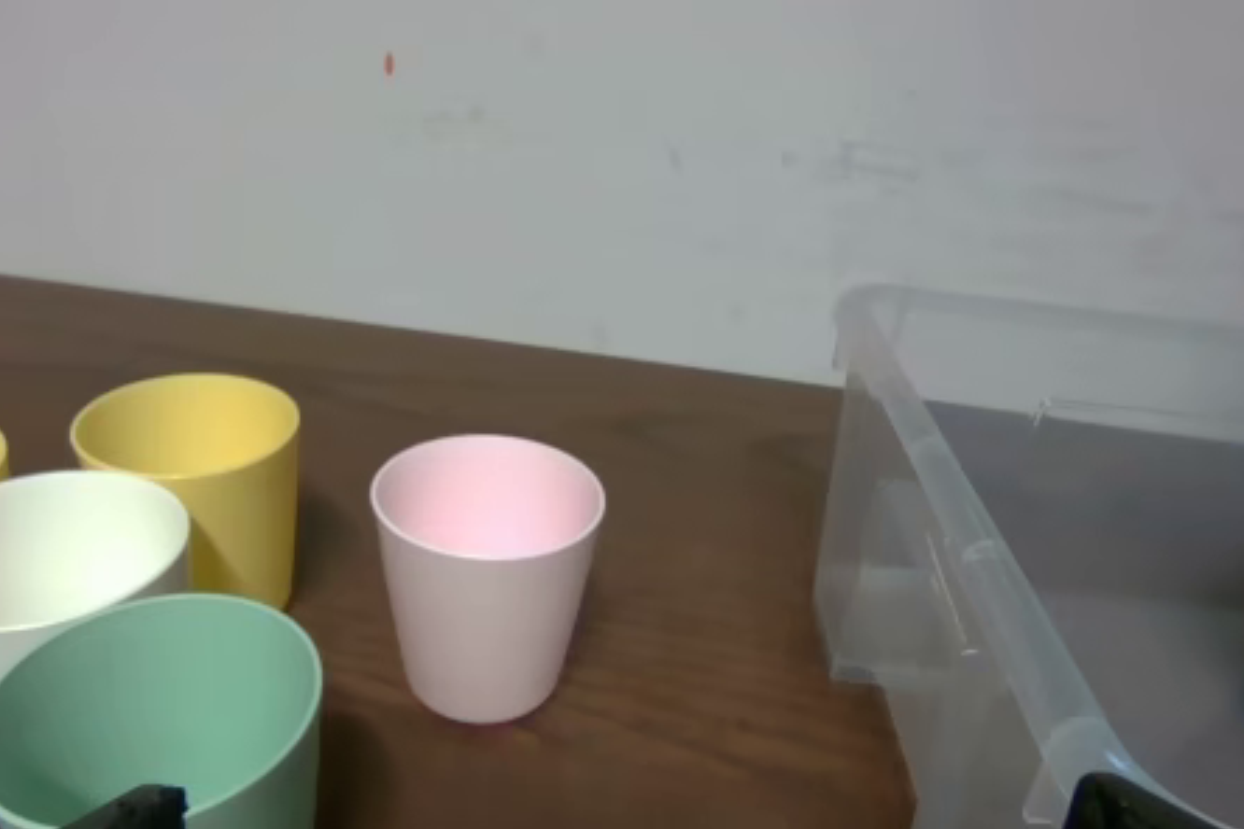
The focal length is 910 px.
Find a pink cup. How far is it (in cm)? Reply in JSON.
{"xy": [486, 502], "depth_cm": 34.2}
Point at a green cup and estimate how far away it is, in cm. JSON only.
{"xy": [163, 695], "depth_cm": 25.4}
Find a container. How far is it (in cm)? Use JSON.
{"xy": [1091, 463], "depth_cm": 38.9}
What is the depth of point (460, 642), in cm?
29.9
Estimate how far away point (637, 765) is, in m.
0.322
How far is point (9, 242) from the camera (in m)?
0.634
